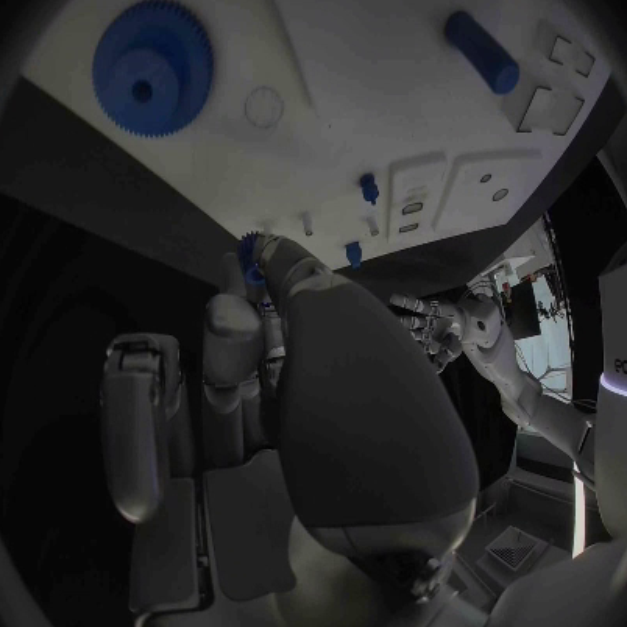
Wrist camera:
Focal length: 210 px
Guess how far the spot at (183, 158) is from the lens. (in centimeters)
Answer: roughly 11.0 cm
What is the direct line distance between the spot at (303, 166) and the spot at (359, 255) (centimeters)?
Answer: roughly 13.9 cm
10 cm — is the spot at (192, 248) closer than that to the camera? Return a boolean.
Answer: false
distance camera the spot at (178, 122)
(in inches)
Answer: roughly 3.0 in
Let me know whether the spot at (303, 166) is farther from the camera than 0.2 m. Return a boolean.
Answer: false
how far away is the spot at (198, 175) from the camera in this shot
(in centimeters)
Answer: roughly 12.7 cm
